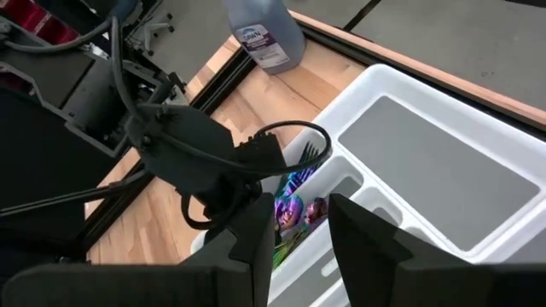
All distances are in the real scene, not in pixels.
The distance from the spot at pixel x=72, y=167 to the spot at pixel x=392, y=42 is 70 inches.
The 3D distance between the spot at pixel x=492, y=208 and the spot at pixel x=360, y=169 comes to 5 inches.
The direct distance between the spot at pixel x=414, y=205 and the spot at pixel x=158, y=60 works out to 137 inches.
The spot at pixel x=492, y=208 lies at roughly 11 inches from the camera.
From where the picture was taken, the spot at pixel x=72, y=167 is about 53 inches away.
Seen from the camera, of the spot at pixel x=158, y=60 and the spot at pixel x=454, y=213 the further one is the spot at pixel x=158, y=60.
